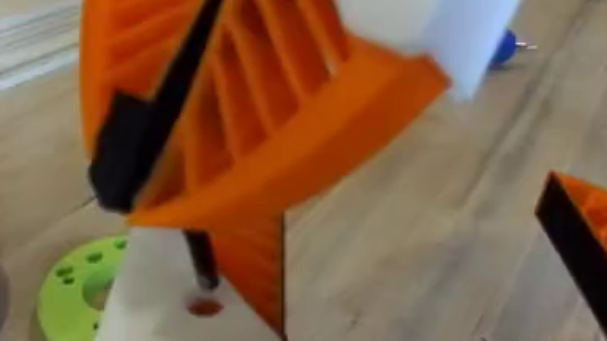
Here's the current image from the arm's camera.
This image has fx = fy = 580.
From the viewpoint of this photo, the spot at [421, 330] is 0.353 meters away.
From the viewpoint of this photo, the spot at [135, 16] is 0.134 meters away.
The segment joining the spot at [424, 16] and the spot at [421, 330] has a length of 0.294 meters.
The segment joining the spot at [370, 171] and the spot at [503, 259] has a length of 0.123 meters.
Depth comparison of the spot at [424, 16] and the spot at [580, 7]: the farther is the spot at [580, 7].
In the depth comparison of the spot at [315, 79] and the spot at [503, 259], the closer one is the spot at [315, 79].
